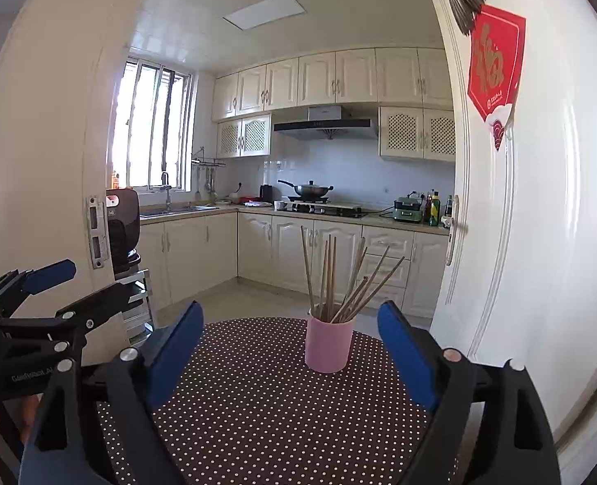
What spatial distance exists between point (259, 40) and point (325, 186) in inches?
60.41

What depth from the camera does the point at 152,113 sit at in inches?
75.29

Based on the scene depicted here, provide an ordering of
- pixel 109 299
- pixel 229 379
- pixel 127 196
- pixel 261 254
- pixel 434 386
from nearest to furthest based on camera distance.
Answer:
pixel 434 386 < pixel 109 299 < pixel 229 379 < pixel 127 196 < pixel 261 254

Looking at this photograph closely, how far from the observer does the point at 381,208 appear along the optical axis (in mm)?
2229

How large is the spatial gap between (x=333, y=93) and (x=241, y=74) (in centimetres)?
109.2

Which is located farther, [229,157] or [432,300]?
[229,157]

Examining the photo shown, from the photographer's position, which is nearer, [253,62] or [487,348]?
[487,348]

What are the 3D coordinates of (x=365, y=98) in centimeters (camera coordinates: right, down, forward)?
(55.3, -116.5, 177.9)

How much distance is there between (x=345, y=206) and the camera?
6.726 ft

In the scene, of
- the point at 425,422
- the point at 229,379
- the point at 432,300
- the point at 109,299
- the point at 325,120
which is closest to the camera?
the point at 109,299

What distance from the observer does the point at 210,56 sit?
1885mm

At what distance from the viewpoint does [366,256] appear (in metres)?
1.87

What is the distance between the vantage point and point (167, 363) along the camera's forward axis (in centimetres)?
8.0

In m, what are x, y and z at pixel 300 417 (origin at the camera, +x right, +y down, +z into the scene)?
(0.006, 0.251, 0.301)

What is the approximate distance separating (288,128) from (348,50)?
92.5cm

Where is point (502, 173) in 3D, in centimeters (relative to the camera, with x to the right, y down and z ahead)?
(43.5, -14.3, 39.5)

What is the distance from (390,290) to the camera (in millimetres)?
1831

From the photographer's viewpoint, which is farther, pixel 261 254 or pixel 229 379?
pixel 261 254

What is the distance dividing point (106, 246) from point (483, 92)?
0.92 meters

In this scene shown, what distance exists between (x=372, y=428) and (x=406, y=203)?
178.9 cm

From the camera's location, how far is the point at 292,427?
0.28 meters

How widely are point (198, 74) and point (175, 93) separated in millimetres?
351

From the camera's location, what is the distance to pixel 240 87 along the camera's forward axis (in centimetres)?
226.6
